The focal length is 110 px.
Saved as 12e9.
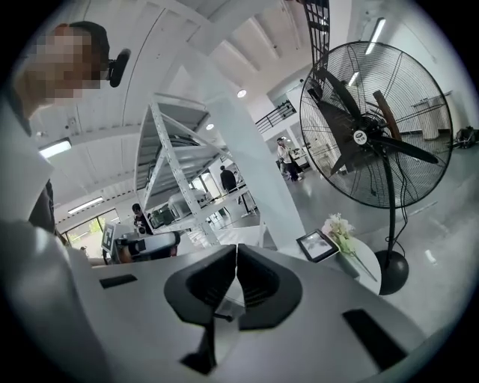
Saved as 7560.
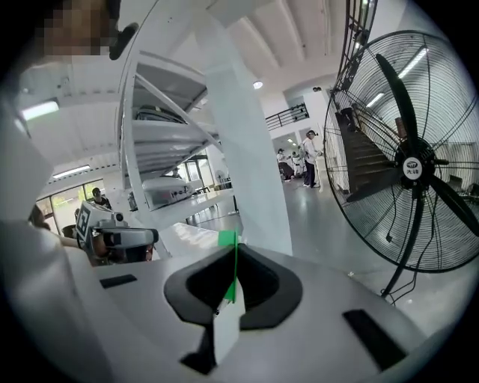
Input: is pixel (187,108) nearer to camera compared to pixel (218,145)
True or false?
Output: false
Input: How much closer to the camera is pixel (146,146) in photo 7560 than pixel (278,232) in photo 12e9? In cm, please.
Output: 27.5 centimeters
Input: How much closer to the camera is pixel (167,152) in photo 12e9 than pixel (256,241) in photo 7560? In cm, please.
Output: 12.5 centimeters
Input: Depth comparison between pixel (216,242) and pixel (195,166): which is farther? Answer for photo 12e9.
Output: pixel (195,166)
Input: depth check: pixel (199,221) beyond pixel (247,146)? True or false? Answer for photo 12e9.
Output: false
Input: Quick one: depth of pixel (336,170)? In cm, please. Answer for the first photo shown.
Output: 56.7 centimeters
